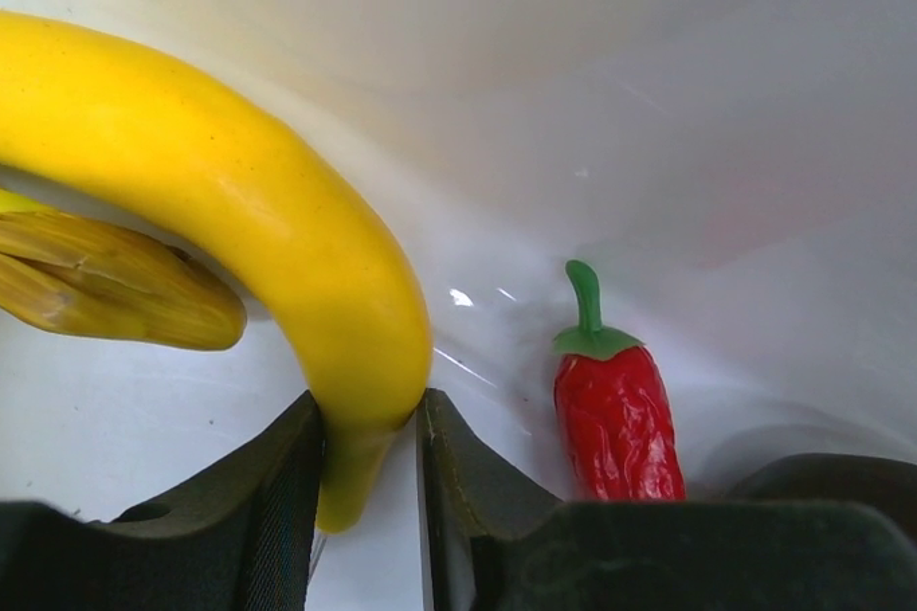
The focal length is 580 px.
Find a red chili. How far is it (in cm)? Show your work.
Position in the image: (612, 406)
Edges: (554, 395), (658, 373)
Size in pixels = √((658 − 554)² + (395 − 373)²) = 106 px
True size ≈ 2.4 cm
Depth = focal length × true size ÷ size in pixels = 580 × 2.4 ÷ 106 = 13.1 cm
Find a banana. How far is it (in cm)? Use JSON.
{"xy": [74, 106], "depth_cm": 10.2}
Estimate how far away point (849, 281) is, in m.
0.157
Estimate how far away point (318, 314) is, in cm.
11.8
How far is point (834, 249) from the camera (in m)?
0.156
